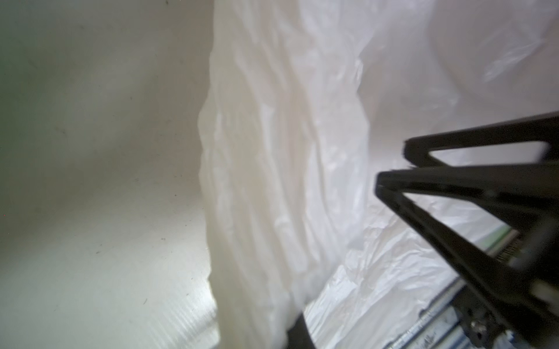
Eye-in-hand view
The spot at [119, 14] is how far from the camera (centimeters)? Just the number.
13.8
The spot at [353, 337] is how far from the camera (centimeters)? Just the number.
20.3
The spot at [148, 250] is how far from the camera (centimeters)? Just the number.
15.3
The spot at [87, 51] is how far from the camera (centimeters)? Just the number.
13.5
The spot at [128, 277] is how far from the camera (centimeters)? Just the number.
15.1
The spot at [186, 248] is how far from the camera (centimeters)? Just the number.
15.9
